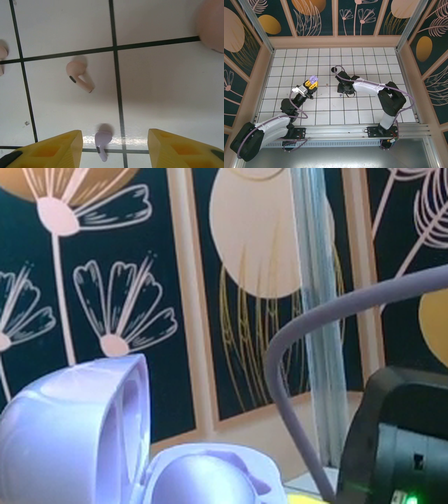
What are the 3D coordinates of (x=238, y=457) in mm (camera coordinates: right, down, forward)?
(2, 18, 89)

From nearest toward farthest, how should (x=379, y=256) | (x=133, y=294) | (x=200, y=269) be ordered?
(x=133, y=294)
(x=200, y=269)
(x=379, y=256)

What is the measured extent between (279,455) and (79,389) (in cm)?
88.0

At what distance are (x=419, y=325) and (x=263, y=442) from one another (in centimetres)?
29.2

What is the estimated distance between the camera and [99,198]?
27.86 inches

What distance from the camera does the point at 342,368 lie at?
972 mm

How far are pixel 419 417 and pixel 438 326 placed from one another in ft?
2.219

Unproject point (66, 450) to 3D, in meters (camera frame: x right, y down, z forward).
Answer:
(-0.017, 0.012, 0.063)

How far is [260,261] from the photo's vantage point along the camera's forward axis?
35.40 inches

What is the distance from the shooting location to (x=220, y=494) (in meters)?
0.067

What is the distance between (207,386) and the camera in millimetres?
824

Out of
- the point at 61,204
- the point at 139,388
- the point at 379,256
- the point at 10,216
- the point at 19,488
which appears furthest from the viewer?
the point at 379,256

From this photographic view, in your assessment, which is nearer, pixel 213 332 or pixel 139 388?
pixel 139 388

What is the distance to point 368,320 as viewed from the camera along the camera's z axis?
92.6 centimetres

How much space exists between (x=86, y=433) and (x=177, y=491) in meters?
0.014

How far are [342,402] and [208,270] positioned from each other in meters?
0.330

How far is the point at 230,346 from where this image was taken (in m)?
0.856

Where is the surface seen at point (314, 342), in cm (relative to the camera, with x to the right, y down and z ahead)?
(14.9, 1.0, 97.2)

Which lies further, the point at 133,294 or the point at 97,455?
the point at 133,294

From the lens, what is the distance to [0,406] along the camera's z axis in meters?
0.624

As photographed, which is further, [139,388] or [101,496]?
[139,388]

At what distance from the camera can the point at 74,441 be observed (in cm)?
6.3

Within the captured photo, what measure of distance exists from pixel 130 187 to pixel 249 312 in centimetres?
26.4
